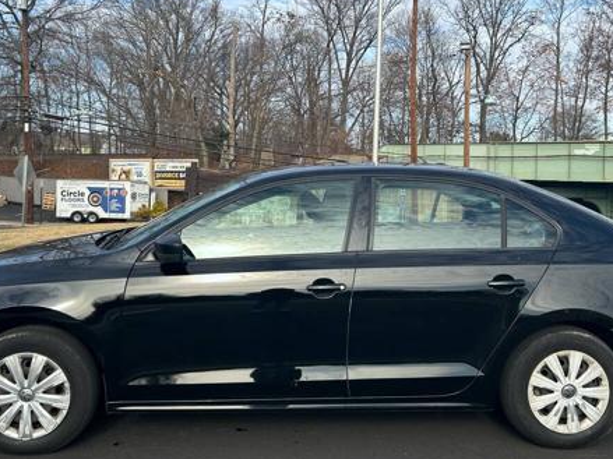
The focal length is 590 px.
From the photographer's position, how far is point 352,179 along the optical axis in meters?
3.50

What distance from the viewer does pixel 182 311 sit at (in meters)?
3.21

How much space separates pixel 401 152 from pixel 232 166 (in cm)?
1242

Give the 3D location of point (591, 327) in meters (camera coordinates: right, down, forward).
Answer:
(1.62, 0.55, 3.42)

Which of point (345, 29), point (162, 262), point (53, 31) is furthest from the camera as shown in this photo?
point (345, 29)

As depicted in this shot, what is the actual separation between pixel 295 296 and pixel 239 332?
1.18ft

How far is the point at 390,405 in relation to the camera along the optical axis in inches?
133

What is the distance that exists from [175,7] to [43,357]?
54.5 m

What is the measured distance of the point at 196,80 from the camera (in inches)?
2040

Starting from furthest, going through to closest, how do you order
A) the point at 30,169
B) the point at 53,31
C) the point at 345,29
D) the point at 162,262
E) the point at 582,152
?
the point at 345,29, the point at 53,31, the point at 582,152, the point at 30,169, the point at 162,262

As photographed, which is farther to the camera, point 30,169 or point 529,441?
point 30,169

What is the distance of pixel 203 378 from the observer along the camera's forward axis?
3.28 metres

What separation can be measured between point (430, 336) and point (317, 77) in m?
54.6

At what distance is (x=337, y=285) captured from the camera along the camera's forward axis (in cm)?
324

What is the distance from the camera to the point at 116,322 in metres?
3.20

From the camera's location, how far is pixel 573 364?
3.36m

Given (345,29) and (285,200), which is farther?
(345,29)

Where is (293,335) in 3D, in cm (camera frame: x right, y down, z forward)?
(-7, 57, 325)

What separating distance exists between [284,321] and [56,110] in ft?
177

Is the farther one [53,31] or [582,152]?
[53,31]

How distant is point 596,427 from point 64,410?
2.94m

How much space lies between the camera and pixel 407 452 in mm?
3377

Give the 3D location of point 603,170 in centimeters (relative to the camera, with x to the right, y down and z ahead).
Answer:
(1776, -352, 3517)
